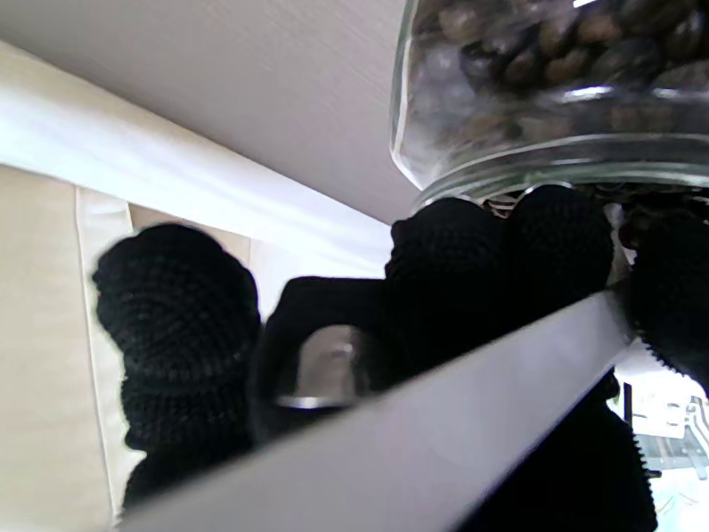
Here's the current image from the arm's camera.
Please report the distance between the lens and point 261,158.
About 40.5cm.

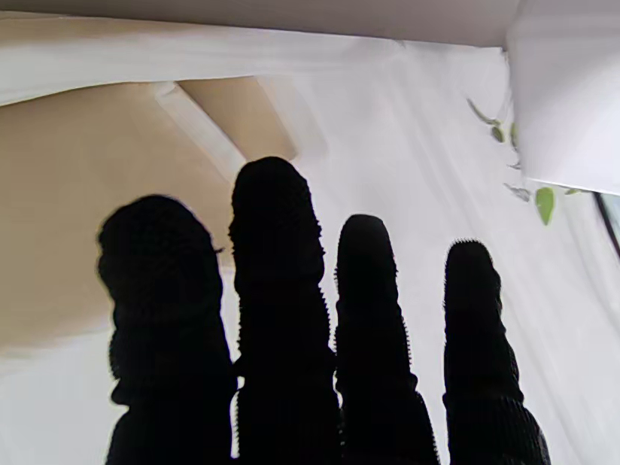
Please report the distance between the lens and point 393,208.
About 55.1cm.

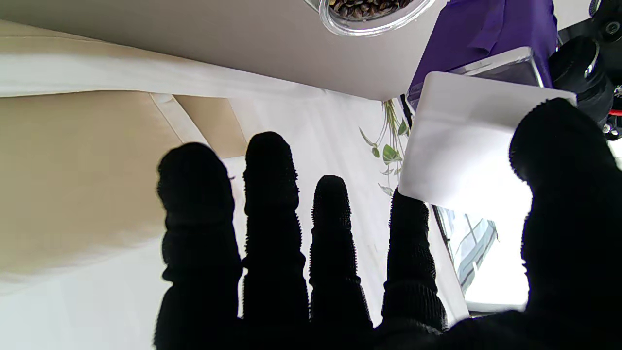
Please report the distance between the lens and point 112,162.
About 32.5cm.

